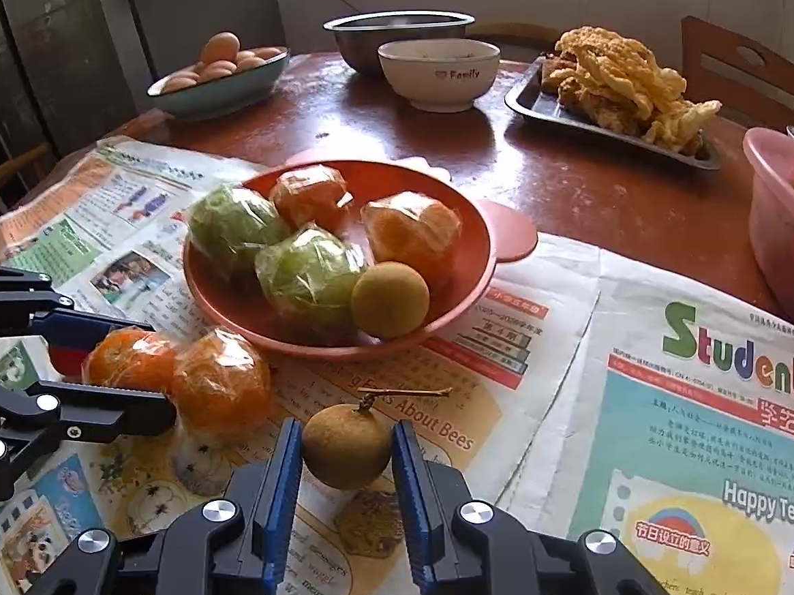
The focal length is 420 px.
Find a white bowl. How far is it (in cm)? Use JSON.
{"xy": [439, 75], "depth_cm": 29.4}
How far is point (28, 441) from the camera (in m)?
0.095
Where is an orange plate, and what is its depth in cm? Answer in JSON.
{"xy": [235, 306], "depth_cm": 18.2}
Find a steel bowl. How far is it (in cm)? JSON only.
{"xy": [360, 35], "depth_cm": 38.3}
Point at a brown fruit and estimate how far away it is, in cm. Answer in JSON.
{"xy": [345, 441], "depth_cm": 11.1}
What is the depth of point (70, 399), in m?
0.118
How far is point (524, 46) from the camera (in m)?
0.879
